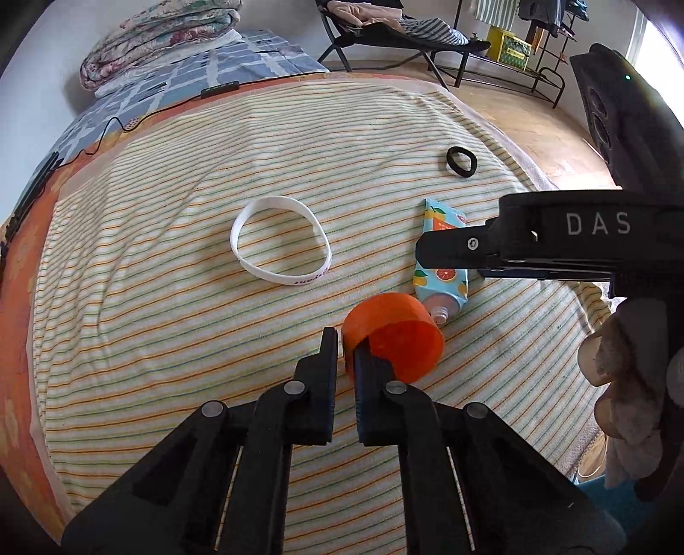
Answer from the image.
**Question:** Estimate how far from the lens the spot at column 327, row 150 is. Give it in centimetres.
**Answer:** approximately 22.1 centimetres

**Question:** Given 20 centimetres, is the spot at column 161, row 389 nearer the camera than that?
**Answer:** yes

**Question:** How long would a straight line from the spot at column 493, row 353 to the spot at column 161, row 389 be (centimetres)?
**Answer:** approximately 20.2 centimetres

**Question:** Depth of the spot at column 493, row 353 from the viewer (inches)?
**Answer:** approximately 5.5 inches

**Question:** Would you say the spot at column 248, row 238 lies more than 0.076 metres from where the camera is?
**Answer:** yes

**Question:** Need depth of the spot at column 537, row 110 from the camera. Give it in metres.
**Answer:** approximately 1.339 metres

